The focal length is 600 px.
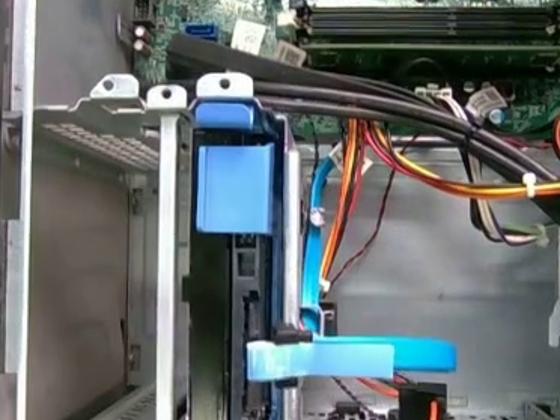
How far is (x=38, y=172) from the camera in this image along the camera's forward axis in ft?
0.759

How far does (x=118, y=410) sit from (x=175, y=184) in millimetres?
117

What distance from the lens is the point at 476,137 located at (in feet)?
0.828

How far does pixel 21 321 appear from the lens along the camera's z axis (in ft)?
0.570

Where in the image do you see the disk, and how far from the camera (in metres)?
[235, 173], 0.181 metres

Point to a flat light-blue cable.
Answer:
(351, 357)

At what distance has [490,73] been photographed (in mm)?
314

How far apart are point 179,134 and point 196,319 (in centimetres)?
5.8

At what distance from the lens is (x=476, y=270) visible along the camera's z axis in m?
0.325

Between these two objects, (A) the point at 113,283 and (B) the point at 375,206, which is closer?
(A) the point at 113,283

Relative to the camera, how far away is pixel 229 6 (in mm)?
332

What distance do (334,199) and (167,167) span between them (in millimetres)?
152

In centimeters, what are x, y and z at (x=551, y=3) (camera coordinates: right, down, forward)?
(14.6, -11.1, 31.6)

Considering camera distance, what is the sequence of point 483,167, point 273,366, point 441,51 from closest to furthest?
1. point 273,366
2. point 483,167
3. point 441,51

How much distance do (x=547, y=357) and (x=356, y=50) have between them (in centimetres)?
19.6

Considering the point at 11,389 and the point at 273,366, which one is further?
the point at 11,389

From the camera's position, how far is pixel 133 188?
0.341 meters

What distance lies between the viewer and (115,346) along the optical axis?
0.302 m

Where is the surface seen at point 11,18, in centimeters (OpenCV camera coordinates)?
(-7.9, -5.6, 18.1)
